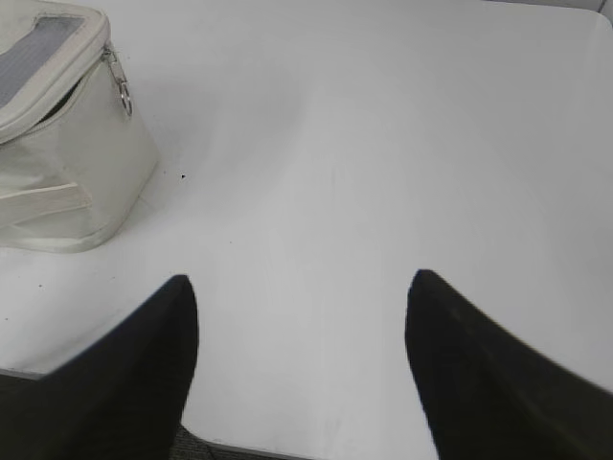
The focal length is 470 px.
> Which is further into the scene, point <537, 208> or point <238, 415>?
point <537, 208>
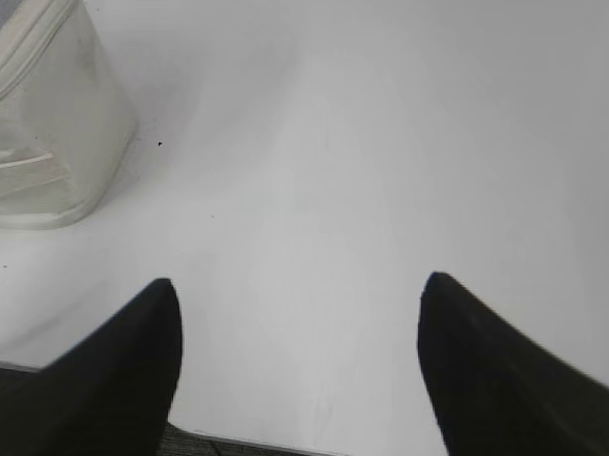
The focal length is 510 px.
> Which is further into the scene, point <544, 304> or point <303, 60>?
point <303, 60>
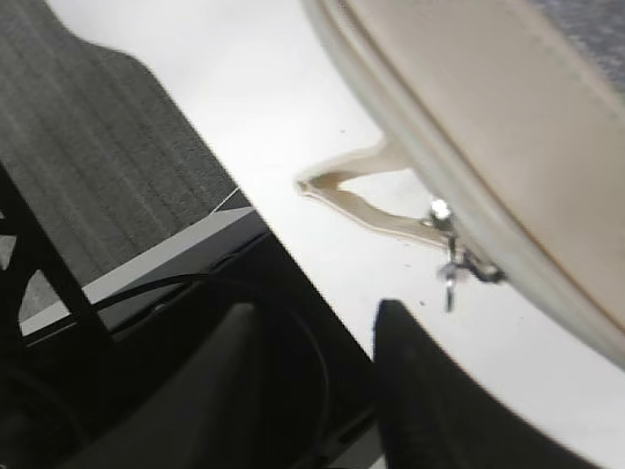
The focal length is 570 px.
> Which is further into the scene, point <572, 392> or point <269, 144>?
point <269, 144>
